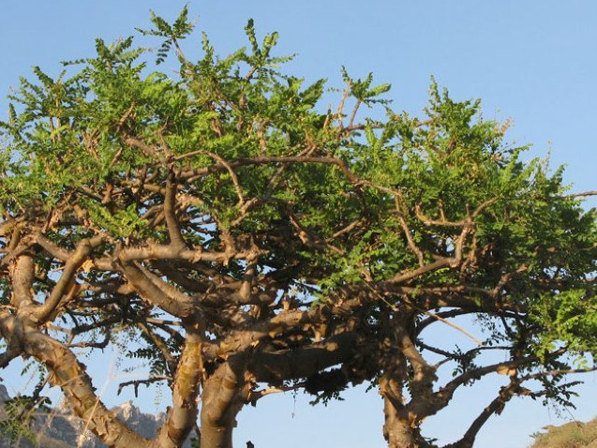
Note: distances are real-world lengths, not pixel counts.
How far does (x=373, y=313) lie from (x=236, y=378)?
176 inches

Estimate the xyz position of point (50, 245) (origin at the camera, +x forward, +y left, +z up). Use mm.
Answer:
(13995, 3634, -305)

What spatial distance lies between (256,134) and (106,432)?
4.81 metres

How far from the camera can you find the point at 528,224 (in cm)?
1494

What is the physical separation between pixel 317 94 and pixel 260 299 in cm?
318

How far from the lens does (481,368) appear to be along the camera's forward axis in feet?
54.3

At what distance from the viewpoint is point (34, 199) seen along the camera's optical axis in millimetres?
14876

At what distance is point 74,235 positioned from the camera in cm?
1667

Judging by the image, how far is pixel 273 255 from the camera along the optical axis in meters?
16.6

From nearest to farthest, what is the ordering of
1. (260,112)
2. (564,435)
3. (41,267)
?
(260,112) → (41,267) → (564,435)

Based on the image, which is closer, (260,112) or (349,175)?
(349,175)

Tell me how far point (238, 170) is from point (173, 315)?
2385mm

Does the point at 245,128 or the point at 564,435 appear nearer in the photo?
the point at 245,128

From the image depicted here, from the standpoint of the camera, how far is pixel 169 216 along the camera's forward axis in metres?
12.1

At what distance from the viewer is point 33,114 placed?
14606 millimetres

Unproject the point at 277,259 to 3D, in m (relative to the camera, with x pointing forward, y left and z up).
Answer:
(16.62, 0.36, -0.60)

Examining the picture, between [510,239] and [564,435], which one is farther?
[564,435]

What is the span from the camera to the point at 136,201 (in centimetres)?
1345

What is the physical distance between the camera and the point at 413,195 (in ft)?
47.2

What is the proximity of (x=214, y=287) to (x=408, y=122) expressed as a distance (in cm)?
416

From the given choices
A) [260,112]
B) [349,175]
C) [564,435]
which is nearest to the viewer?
[349,175]

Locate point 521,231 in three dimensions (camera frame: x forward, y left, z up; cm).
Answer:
(1470, -335, -11)

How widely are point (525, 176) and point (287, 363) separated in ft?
16.3
